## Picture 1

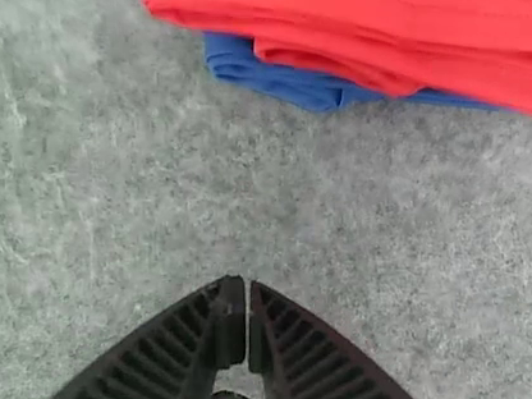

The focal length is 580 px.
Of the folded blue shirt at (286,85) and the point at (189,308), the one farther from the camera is the folded blue shirt at (286,85).
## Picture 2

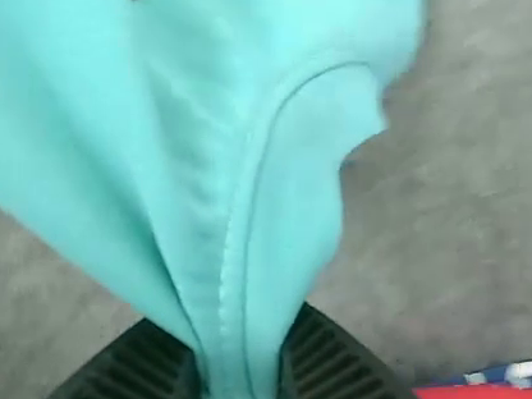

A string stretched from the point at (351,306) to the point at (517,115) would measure 123 millimetres.
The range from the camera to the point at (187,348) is 109 millimetres.
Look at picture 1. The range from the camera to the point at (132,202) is 232 millimetres.
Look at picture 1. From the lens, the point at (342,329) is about 242 millimetres away.
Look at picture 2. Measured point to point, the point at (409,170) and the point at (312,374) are 191 millimetres apart.
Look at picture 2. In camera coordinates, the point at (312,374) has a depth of 100 millimetres.
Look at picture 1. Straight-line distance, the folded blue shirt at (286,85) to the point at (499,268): 117 millimetres.
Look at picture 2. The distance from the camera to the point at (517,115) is 281 millimetres.
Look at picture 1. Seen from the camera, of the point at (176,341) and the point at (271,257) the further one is the point at (271,257).
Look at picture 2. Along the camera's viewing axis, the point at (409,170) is 276 millimetres out.
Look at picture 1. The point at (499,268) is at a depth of 242 millimetres.
